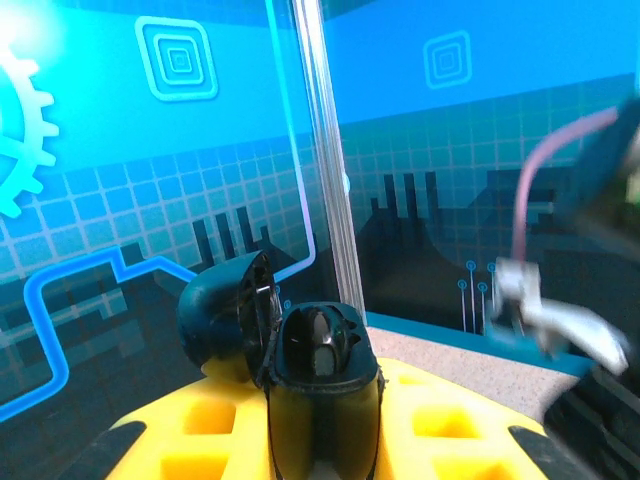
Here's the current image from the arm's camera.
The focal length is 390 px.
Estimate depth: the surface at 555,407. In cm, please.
18.4 centimetres

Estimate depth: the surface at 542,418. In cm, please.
18.9 centimetres

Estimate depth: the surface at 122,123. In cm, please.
52.5 centimetres

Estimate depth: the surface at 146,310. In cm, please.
56.1 centimetres

